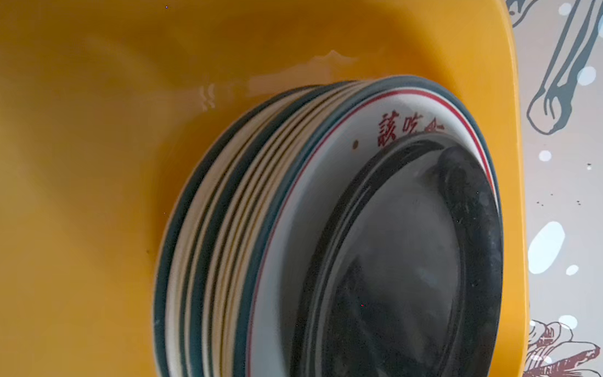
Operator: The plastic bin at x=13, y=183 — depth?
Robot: 4.9 inches
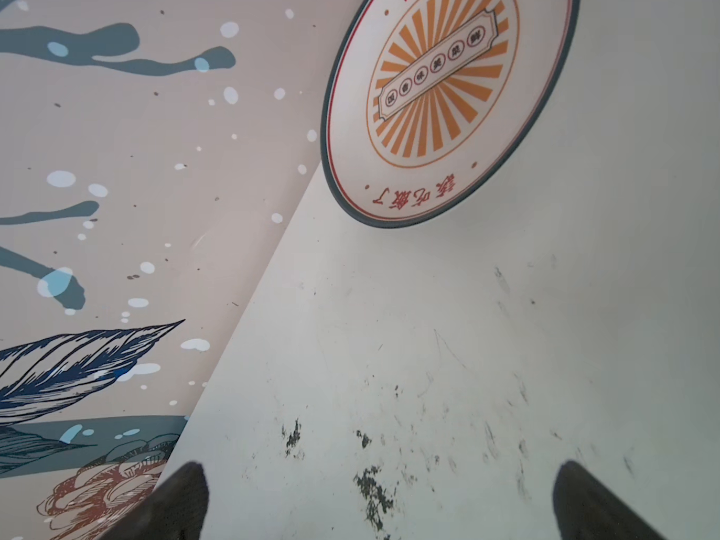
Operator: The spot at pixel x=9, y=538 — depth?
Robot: 17.5 inches
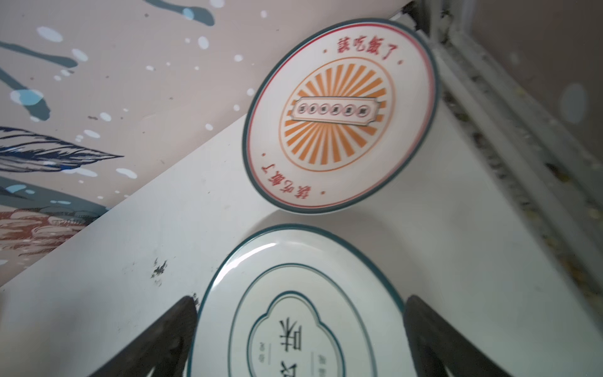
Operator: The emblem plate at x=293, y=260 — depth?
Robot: 6.6 inches
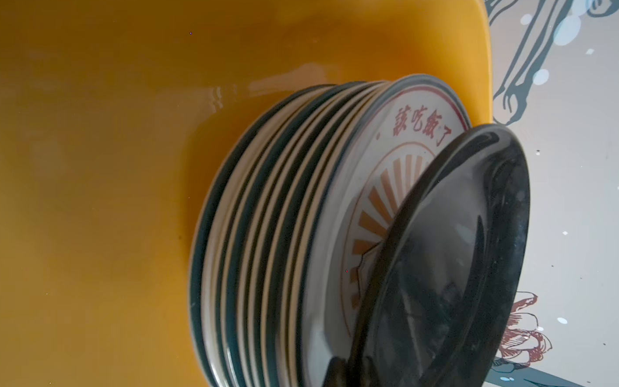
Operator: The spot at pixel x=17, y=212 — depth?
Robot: 3.9 inches
